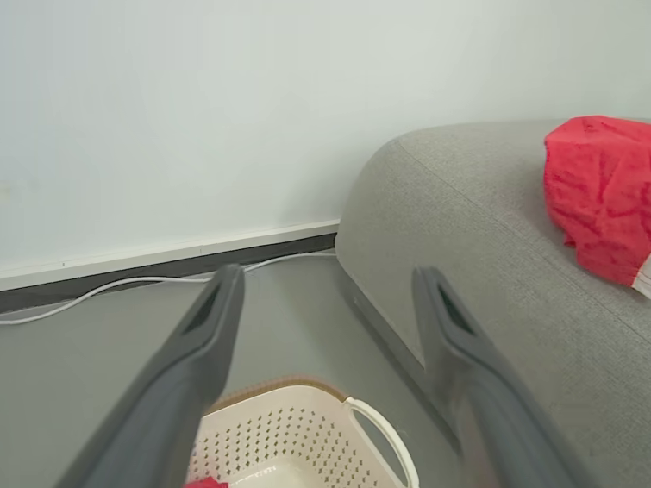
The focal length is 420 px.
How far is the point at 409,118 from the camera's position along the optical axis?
2.340 feet

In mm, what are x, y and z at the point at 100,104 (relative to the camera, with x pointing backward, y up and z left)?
(-465, 156, 252)

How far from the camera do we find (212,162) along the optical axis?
1.922ft

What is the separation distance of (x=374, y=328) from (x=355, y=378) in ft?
0.25

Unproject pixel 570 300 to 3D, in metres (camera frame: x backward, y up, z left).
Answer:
(-0.378, -0.051, -0.218)

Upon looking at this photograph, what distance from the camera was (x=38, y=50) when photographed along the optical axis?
1.324 ft

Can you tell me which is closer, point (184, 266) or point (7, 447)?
point (7, 447)

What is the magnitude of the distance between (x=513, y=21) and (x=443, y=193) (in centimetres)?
40.0

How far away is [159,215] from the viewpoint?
23.42 inches

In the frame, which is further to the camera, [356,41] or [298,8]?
[356,41]

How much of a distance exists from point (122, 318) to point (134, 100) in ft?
0.98

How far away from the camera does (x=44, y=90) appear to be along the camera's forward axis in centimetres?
42.7

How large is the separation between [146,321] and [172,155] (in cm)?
23.6

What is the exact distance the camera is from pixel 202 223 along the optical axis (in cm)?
64.1

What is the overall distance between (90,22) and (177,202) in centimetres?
24.5

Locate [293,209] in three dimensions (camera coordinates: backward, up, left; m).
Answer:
(-0.720, 0.057, 0.055)

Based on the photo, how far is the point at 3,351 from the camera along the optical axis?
0.50m

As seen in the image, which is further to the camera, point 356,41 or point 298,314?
point 298,314

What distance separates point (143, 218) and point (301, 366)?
1.000 ft

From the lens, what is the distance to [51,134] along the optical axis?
0.46m

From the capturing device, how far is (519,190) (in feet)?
1.52

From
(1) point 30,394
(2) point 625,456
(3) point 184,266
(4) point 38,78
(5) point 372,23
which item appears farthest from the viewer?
(3) point 184,266

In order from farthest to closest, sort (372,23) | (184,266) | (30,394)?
(184,266) > (372,23) > (30,394)
